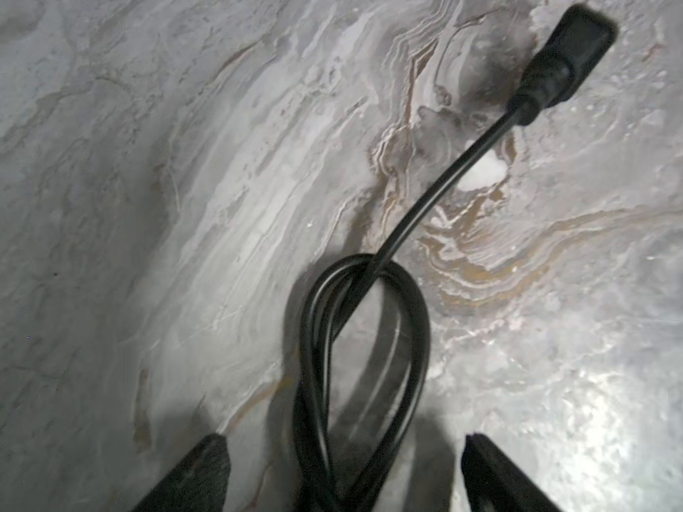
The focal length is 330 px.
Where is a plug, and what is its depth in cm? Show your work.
Pixel: (581, 39)
Opposite edges: (538, 52), (580, 84)
Size in pixels = sqrt((580 - 538)^2 + (84 - 52)^2) = 53 px
Physical size: about 1.8 cm
Distance from the camera = focal length * physical size / size in pixels = 330 * 1.8 / 53 = 11.2 cm
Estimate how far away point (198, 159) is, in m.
0.129
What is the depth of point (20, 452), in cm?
10.4
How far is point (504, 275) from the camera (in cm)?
11.6
